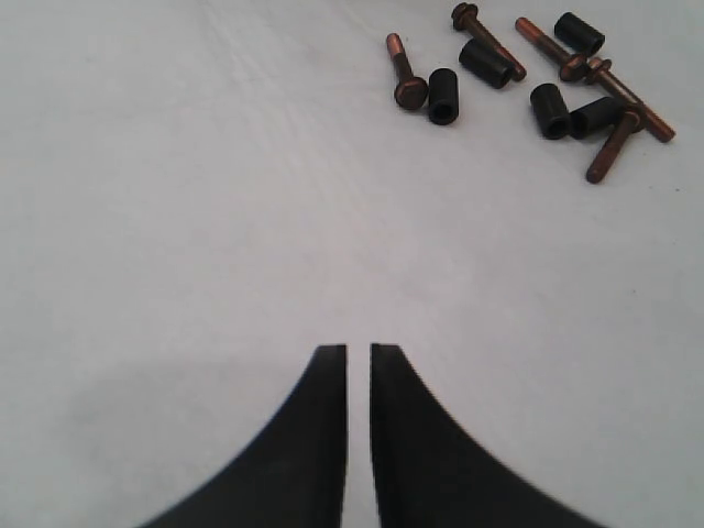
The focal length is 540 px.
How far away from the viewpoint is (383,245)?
0.24 metres

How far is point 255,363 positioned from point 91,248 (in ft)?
0.27

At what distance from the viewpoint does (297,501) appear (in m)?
0.06

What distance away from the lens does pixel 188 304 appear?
8.21 inches

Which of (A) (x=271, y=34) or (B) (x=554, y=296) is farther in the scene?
(A) (x=271, y=34)

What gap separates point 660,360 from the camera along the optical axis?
232 millimetres

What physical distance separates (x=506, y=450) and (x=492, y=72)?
9.22 inches

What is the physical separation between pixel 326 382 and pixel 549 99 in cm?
27.6

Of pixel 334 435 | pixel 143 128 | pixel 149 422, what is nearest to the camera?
pixel 334 435

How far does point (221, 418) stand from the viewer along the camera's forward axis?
183mm

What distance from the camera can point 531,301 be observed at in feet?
0.79

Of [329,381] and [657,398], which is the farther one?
[657,398]

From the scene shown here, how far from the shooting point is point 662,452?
0.20 m

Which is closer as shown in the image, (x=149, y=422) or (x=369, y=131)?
(x=149, y=422)

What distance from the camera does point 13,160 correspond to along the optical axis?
0.24 meters

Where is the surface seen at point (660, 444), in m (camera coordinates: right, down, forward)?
(0.116, 0.077, 0.207)

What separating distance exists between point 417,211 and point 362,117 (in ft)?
0.24

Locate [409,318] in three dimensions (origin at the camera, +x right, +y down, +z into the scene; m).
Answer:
(0.023, 0.032, 0.222)

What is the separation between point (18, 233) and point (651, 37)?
0.45 meters

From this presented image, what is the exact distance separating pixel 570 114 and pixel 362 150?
0.423ft

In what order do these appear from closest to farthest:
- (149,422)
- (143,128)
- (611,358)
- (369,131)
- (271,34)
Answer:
(149,422) < (611,358) < (143,128) < (369,131) < (271,34)

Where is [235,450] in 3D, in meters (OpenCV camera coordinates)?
(-0.038, 0.068, 0.178)

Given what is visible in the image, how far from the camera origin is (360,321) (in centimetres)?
21.7
